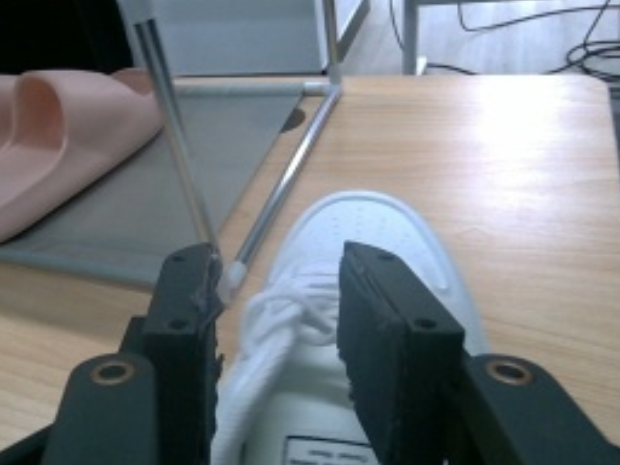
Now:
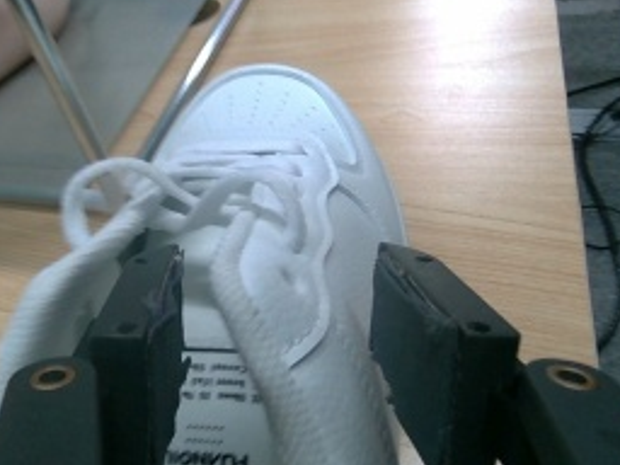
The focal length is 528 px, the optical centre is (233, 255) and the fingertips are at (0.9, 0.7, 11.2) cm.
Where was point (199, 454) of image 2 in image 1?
out of view
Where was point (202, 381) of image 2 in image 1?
out of view
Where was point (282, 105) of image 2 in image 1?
[380, 230]
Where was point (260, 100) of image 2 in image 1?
[361, 224]
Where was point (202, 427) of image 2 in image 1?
out of view
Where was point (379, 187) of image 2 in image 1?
[464, 306]
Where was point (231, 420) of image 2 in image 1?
out of view
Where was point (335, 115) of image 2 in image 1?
[425, 241]
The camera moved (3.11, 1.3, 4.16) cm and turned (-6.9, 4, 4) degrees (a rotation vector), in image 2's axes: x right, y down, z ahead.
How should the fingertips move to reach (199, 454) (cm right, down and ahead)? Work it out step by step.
Same point in image 1: out of view, so can't triangulate
Depth: about 12.5 cm
Right of the camera = (x - centre x) * depth / focal length = (199 - 233) * 12.5 / 528 = -0.8 cm
Down from the camera = (y - centre y) * depth / focal length = (454 - 255) * 12.5 / 528 = 4.7 cm
Offset = (right, down, depth) - fingertips = (-0.8, 4.7, 12.5) - (0.9, 0.7, 11.2) = (-1.7, 4.0, 1.3) cm
Between the fingers? no
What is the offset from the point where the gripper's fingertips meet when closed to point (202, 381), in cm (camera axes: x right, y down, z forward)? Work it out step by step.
Same point in image 1: out of view, so can't triangulate
Depth: about 13.3 cm
Right of the camera = (x - centre x) * depth / focal length = (202 - 233) * 13.3 / 528 = -0.8 cm
Down from the camera = (y - centre y) * depth / focal length = (381 - 255) * 13.3 / 528 = 3.2 cm
Offset = (right, down, depth) - fingertips = (-0.8, 3.2, 13.3) - (0.9, 0.7, 11.2) = (-1.7, 2.5, 2.1) cm
Between the fingers? no
